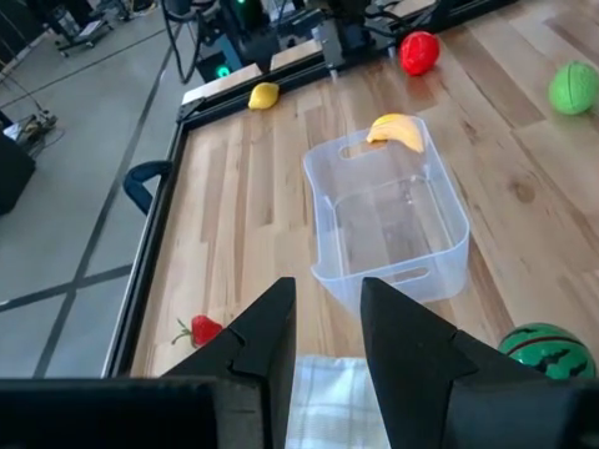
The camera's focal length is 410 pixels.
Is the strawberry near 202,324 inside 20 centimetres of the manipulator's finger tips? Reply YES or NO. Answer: NO.
